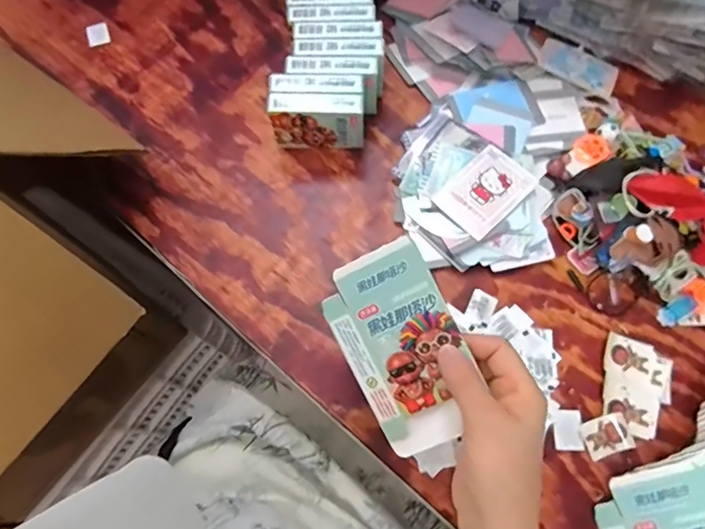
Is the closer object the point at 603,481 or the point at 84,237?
the point at 603,481

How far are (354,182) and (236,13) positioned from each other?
0.281m

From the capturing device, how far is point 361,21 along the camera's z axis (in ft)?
1.642

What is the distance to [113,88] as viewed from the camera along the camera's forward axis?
0.559m

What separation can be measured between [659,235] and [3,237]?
522 mm

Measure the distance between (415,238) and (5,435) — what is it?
368 millimetres

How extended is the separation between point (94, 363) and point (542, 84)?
0.513m

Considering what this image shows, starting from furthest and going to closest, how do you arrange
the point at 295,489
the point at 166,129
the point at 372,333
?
the point at 166,129 → the point at 295,489 → the point at 372,333

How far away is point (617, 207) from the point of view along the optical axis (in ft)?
1.464

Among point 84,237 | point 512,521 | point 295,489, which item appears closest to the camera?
point 512,521

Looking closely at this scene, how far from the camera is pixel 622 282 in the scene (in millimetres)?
450

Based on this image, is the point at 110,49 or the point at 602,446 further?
the point at 110,49

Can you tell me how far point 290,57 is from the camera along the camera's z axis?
482 millimetres

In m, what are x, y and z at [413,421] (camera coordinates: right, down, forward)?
(0.045, 0.115, 0.356)

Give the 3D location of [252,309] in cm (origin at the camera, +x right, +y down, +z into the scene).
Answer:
(-9.4, 4.2, 45.7)

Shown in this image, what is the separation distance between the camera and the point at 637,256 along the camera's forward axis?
0.427 metres

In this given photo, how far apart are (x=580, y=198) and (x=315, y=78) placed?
0.281m

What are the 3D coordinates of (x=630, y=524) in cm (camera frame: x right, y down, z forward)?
(21.5, 20.1, 37.5)

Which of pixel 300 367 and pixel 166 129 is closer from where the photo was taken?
pixel 300 367

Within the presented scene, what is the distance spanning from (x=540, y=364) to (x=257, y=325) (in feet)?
0.845

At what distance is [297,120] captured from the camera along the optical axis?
1.548 ft

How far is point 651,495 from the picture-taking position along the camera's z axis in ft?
1.225

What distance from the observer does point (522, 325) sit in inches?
17.48
